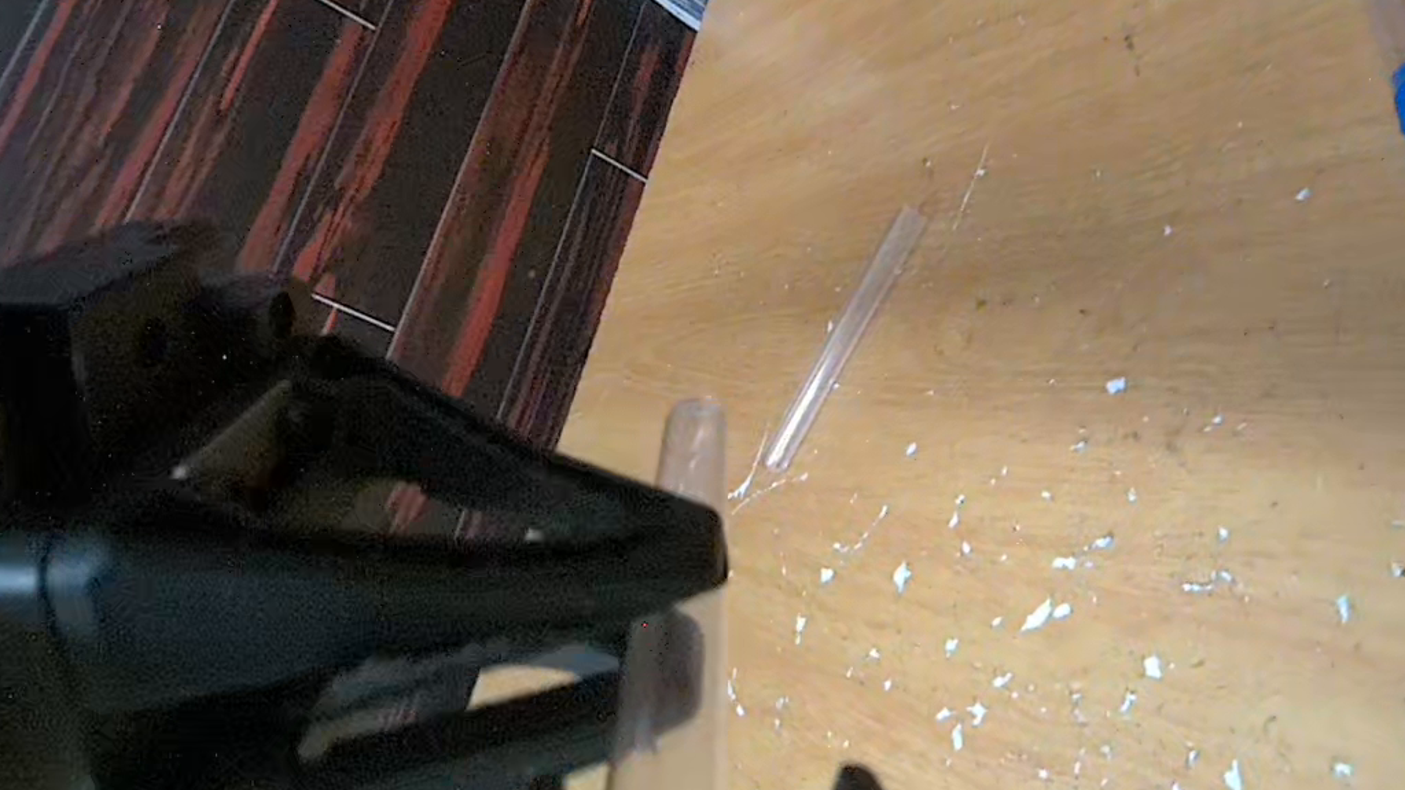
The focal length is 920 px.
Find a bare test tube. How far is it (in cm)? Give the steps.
Pixel: (842, 334)
Edge pixels: (767, 471), (919, 209)
Size in pixels = √((919 − 767)² + (471 − 209)²) = 303 px
Real size ≈ 15.2 cm
Distance = focal length × real size ÷ size in pixels = 920 × 15.2 ÷ 303 = 46.2 cm
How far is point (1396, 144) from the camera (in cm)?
27.5
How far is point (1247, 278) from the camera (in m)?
0.301
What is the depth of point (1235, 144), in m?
0.323
